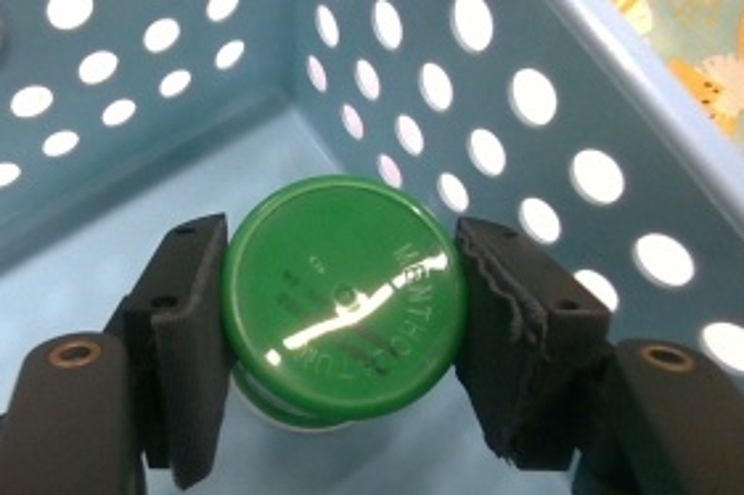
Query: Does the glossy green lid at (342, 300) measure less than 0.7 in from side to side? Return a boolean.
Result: False
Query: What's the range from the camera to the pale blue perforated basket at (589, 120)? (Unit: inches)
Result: 3.1
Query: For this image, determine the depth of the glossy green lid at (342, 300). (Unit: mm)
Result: 96
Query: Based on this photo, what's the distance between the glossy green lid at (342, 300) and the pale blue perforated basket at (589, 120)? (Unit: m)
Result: 0.044
